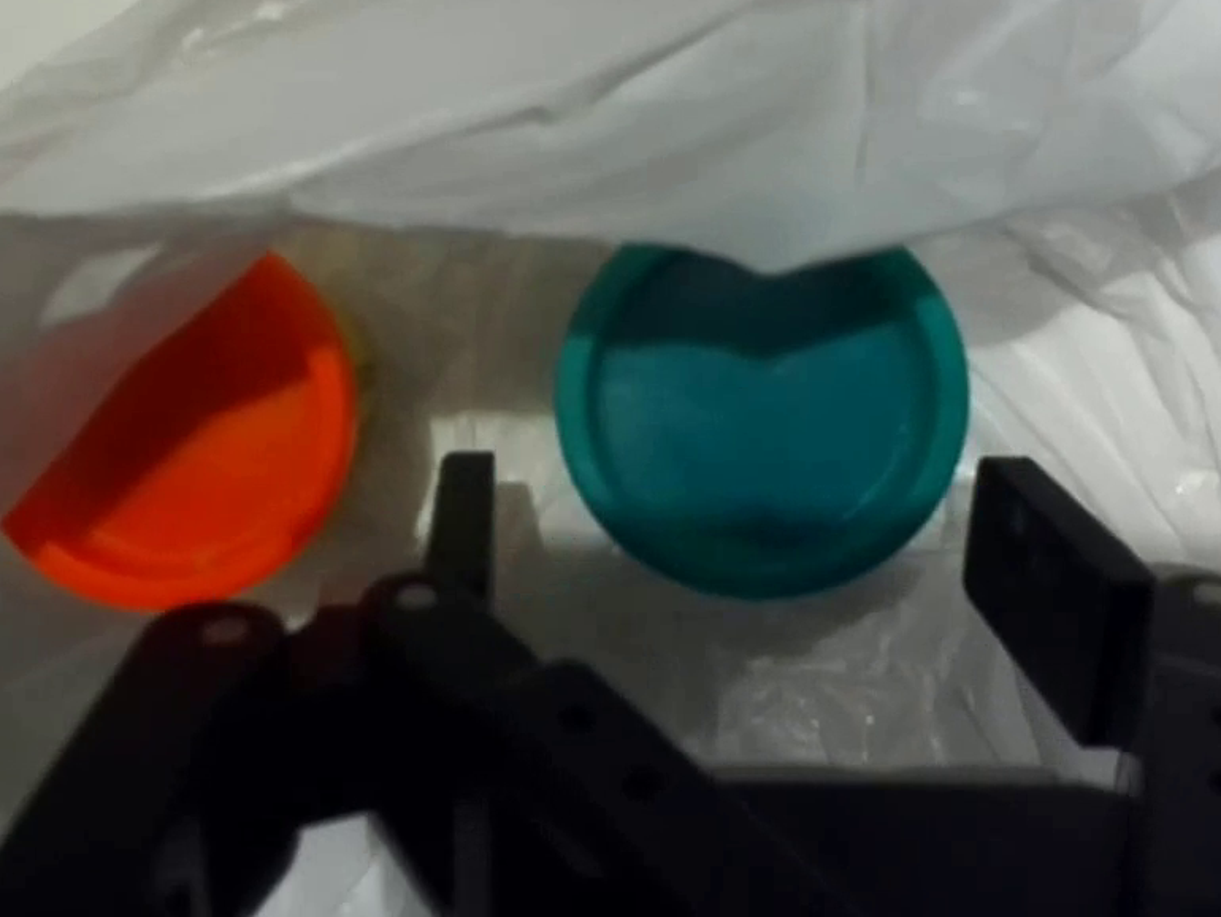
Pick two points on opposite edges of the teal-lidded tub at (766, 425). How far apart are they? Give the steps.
True size ≈ 5.8 cm
Edges: (557, 420), (967, 427)
Apparent size = √((967 − 557)² + (427 − 420)²) = 410 px
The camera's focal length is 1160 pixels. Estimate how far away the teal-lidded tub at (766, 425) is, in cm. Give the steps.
Depth = focal length × true size ÷ apparent size = 1160 × 5.8 ÷ 410 = 16.4 cm
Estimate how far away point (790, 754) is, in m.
0.197
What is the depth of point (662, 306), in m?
0.174
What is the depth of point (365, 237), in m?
0.198
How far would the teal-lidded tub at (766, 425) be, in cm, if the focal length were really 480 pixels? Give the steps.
Depth = focal length × true size ÷ apparent size = 480 × 5.8 ÷ 410 = 6.8 cm
